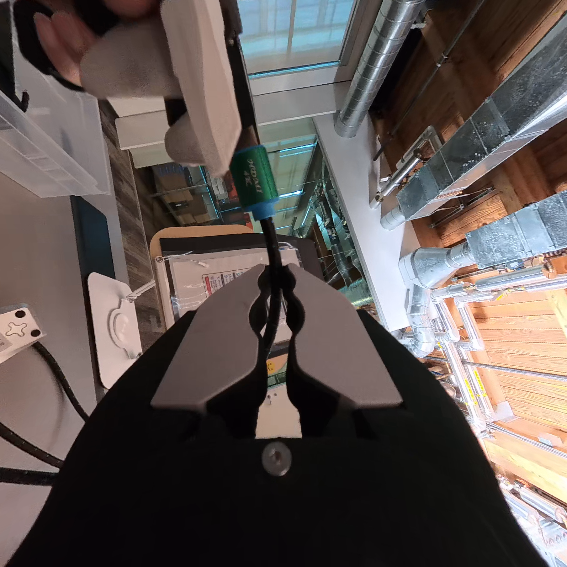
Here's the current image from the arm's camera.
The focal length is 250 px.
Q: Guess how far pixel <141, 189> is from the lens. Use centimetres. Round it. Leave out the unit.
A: 328
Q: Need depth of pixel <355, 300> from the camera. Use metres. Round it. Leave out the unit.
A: 4.59
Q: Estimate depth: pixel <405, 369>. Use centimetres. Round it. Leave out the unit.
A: 7
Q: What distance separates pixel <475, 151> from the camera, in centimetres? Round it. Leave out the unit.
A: 176
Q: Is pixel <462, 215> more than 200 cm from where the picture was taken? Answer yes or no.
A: Yes.
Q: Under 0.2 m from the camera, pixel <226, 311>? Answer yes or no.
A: Yes.
